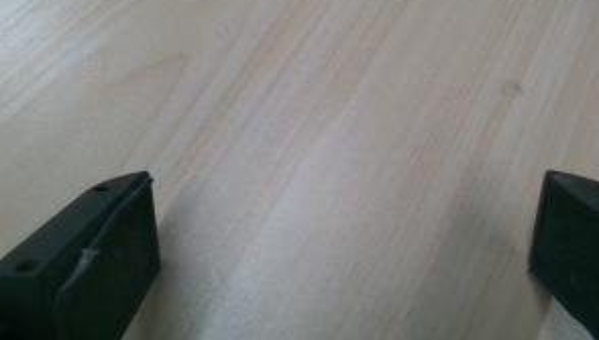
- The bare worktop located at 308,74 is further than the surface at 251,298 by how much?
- 1.1 inches
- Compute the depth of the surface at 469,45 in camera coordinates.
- 5.3 inches
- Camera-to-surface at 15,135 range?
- 4.8 inches
